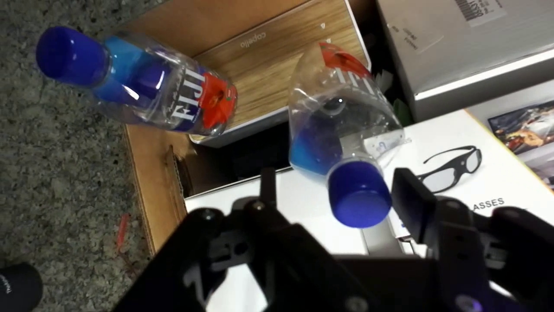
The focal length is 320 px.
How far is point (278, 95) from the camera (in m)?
0.326
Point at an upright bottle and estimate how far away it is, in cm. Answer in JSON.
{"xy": [164, 93], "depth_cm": 22.3}
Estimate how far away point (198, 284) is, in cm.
9.3
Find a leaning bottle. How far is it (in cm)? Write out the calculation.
Position in the image: (337, 117)
Endpoints: (300, 172), (386, 99)
Size in the image = √((386 − 300)² + (172 − 99)²) = 113 px
Physical size ≈ 7.2 cm
Distance = focal length × physical size ÷ size in the image = 320 × 7.2 ÷ 113 = 20.4 cm
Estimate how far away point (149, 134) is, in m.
0.285
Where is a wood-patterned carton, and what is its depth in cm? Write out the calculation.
Position in the image: (268, 69)
Endpoints: (249, 29), (286, 105)
Size in the image = √((286 − 249)² + (105 − 29)²) = 85 px
Physical size ≈ 9.0 cm
Distance = focal length × physical size ÷ size in the image = 320 × 9.0 ÷ 85 = 33.9 cm
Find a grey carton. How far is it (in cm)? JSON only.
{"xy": [467, 48], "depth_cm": 24.9}
